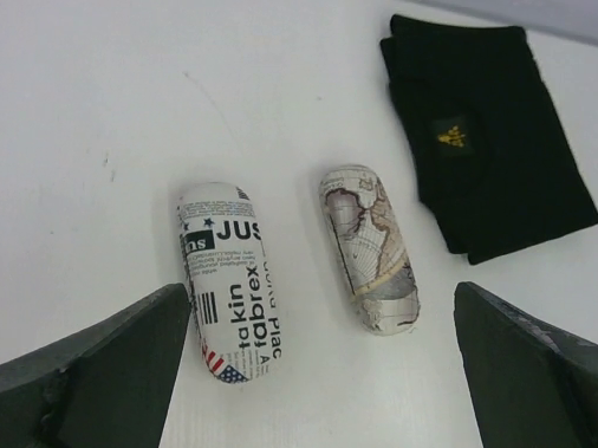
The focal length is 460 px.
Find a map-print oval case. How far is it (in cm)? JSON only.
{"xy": [368, 242], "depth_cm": 39.8}
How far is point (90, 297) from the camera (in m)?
0.345
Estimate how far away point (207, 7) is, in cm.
45.5
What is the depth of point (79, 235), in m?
0.355
